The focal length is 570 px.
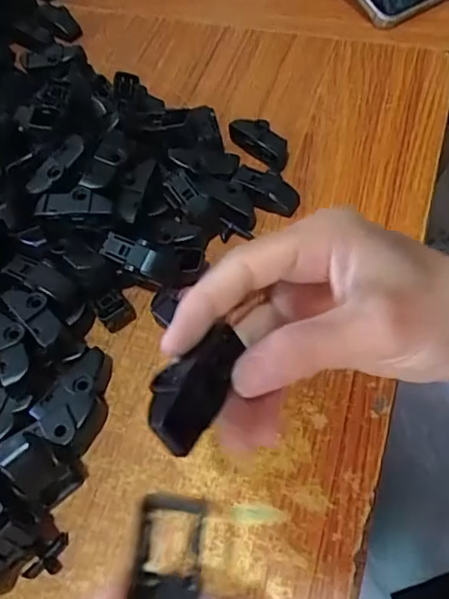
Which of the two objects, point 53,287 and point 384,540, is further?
point 384,540

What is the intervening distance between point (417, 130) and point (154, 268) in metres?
0.210

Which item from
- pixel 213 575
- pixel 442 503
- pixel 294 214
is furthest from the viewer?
pixel 442 503

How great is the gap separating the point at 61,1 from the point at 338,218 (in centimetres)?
41.8

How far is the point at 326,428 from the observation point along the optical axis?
28.9 cm

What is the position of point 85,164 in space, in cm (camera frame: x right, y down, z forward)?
(-8.0, -7.8, 32.5)

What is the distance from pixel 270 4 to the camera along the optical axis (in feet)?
1.575

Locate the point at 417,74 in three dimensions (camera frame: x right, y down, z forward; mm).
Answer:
(141, -164, 401)

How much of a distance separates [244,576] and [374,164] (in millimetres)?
257

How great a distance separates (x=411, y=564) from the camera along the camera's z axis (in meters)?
0.474

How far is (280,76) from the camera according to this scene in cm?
42.0

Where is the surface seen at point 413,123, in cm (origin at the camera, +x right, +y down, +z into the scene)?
(13.2, -12.3, 38.5)

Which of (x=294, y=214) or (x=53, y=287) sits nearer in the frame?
(x=53, y=287)

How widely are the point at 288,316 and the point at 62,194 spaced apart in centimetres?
16.6

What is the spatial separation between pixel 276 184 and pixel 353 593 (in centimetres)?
22.2

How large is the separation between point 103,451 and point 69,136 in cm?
17.9

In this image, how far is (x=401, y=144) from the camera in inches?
14.88

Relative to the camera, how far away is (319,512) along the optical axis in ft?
0.884

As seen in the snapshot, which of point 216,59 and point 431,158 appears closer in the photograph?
point 431,158

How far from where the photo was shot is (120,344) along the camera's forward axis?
32.5cm

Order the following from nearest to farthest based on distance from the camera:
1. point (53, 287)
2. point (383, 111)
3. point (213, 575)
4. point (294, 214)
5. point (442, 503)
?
point (213, 575)
point (53, 287)
point (294, 214)
point (383, 111)
point (442, 503)

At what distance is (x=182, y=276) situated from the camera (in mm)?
322

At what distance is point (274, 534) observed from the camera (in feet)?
0.877
